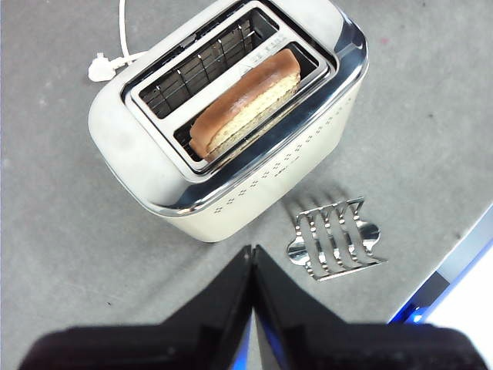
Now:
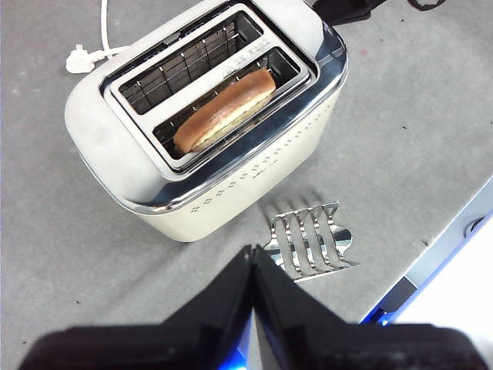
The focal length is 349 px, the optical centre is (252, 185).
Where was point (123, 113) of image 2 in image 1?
[144, 118]
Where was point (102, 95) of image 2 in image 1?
[124, 101]
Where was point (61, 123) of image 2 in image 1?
[86, 131]
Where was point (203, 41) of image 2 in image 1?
[219, 41]
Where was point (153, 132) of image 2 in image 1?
[174, 135]
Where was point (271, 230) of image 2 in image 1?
[296, 228]
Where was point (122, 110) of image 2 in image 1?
[143, 115]
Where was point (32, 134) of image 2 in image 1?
[60, 142]
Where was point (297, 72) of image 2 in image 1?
[316, 66]
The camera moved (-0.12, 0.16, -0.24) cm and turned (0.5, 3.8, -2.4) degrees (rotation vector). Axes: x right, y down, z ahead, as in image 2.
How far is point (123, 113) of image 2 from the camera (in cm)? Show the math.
Same point in image 1: (144, 118)
Lens distortion: small
Without the rotation = (144, 118) rotated by (-0.5, -3.8, 2.4) degrees = (121, 115)
Disparity in x = 121 - 123 = -2 px, too small to triangulate
Estimated depth ≈ 29.8 cm
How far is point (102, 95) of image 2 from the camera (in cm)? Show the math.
Same point in image 1: (124, 101)
Lens distortion: small
Without the rotation = (124, 101) rotated by (-0.5, -3.8, 2.4) degrees = (101, 96)
Disparity in x = 101 - 102 = -1 px, too small to triangulate
Estimated depth ≈ 30.7 cm
